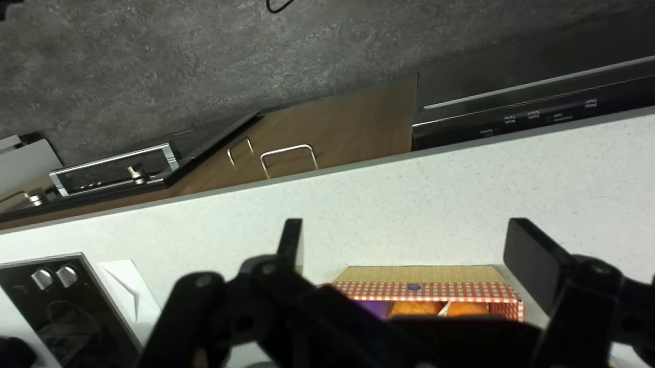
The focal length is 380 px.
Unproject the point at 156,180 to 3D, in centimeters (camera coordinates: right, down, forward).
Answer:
(-40.7, -0.9, 88.9)

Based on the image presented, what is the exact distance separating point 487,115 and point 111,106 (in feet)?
6.216

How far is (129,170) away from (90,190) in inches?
5.30

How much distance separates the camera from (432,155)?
0.524 metres

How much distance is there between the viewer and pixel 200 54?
1634 mm

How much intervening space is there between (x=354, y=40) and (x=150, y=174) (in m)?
0.896

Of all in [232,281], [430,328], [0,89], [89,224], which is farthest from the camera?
[0,89]

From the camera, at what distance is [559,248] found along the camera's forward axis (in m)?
0.128

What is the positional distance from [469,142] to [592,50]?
0.399 metres

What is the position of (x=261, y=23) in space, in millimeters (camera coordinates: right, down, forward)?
(-271, -647, 1502)

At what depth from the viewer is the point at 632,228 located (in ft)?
1.636

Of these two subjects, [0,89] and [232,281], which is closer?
[232,281]

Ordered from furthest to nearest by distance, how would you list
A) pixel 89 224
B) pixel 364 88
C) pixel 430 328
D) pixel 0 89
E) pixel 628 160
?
pixel 0 89, pixel 364 88, pixel 89 224, pixel 628 160, pixel 430 328

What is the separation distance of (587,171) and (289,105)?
4.280 feet

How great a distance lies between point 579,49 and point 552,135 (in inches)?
15.83

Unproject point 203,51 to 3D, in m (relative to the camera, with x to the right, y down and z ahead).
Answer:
(-0.541, -0.575, 1.624)

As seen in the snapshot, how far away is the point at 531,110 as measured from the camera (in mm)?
530

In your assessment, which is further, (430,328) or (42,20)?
(42,20)

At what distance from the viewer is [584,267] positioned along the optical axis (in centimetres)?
11.6

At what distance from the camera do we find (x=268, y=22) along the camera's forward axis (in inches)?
58.76

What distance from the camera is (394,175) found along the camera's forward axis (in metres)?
0.550

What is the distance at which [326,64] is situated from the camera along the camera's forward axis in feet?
4.964

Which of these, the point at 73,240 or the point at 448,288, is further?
the point at 73,240
